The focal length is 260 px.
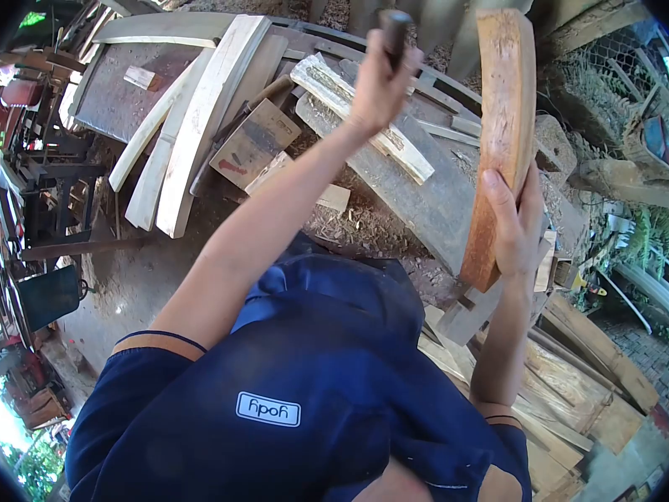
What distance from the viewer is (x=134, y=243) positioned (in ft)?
4.250

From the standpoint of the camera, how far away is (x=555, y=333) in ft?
2.922

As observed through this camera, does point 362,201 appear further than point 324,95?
Yes

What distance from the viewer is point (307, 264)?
0.370 metres

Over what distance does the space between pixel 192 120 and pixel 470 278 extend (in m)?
0.654

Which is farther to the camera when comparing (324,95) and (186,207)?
(186,207)

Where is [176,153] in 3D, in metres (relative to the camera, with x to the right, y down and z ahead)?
(-0.407, -0.252, 0.537)

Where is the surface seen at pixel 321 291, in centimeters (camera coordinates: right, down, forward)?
(-1.8, 5.3, 33.8)

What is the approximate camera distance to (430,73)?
56.0cm

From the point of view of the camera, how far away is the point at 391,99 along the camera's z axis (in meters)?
0.226

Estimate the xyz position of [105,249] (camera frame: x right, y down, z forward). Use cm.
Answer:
(-163.3, -1.5, 128.3)

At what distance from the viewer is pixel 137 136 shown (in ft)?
1.804

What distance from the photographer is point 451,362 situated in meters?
1.000

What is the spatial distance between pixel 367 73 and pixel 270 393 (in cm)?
29.5

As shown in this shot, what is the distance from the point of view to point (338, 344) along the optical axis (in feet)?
0.612

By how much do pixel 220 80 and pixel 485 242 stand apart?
60.2 centimetres

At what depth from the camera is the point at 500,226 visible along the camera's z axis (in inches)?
7.54

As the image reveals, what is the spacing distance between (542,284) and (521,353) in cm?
48.9

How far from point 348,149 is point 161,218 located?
0.599 metres

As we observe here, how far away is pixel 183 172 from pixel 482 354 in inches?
27.99
